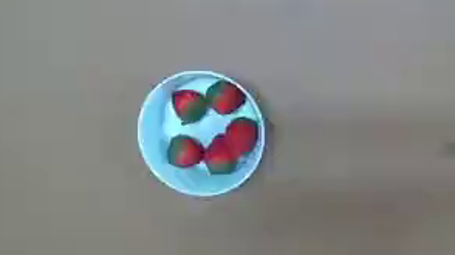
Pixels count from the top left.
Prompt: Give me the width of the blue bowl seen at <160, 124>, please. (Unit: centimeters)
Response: Probably around 12.0 cm.

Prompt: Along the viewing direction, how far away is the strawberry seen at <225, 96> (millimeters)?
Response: The camera is 565 mm from the strawberry seen at <225, 96>.

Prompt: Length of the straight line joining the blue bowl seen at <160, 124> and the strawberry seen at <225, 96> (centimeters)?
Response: 7.3 cm or so.

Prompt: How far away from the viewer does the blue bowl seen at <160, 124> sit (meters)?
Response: About 0.582 m from the camera.

